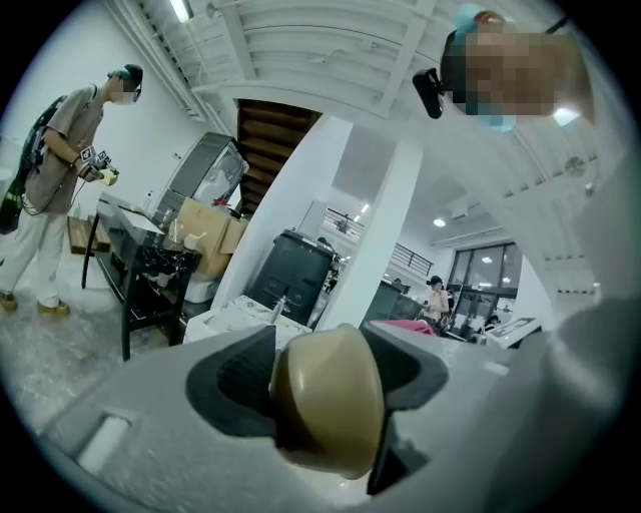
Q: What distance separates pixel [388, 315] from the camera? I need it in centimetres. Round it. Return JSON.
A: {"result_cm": 130}
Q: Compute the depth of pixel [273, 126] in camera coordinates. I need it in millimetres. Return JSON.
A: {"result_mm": 1779}
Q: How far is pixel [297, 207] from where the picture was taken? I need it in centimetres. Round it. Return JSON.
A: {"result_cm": 195}
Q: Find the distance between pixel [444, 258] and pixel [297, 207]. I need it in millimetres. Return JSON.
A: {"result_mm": 8063}
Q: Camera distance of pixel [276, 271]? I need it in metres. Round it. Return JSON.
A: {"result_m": 1.24}
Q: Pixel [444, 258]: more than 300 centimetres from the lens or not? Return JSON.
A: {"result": true}
